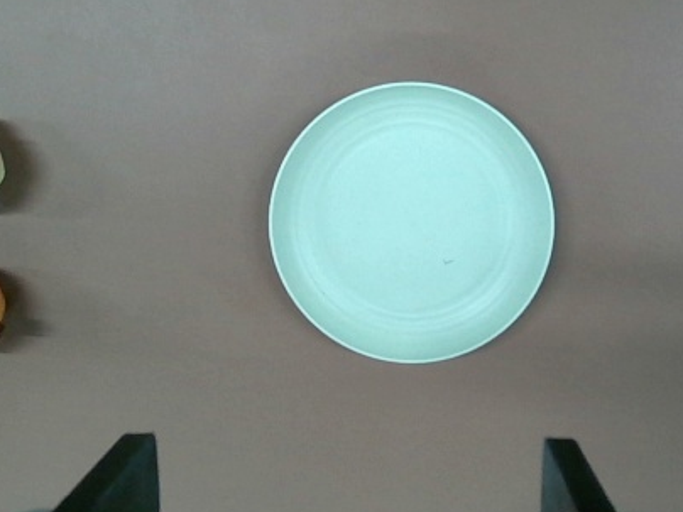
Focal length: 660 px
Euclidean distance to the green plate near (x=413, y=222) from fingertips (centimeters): 38.3
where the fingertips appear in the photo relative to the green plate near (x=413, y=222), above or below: below
